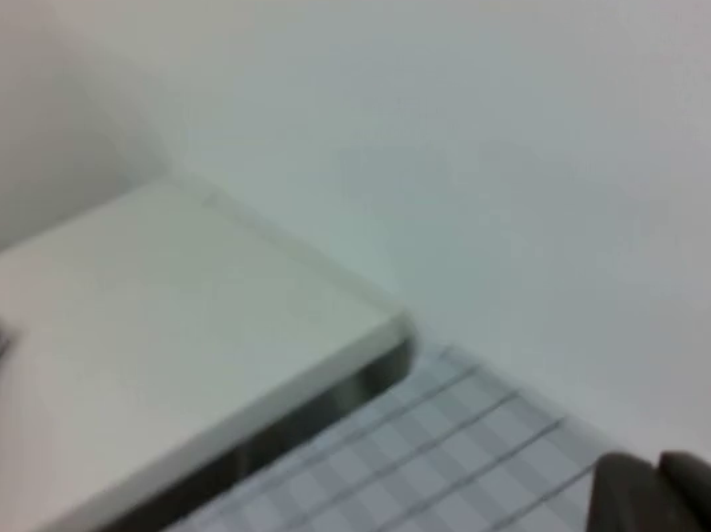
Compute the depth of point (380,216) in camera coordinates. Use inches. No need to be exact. ~27 inches.
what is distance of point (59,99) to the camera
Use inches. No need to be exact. ~49 inches.
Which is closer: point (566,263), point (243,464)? Point (566,263).
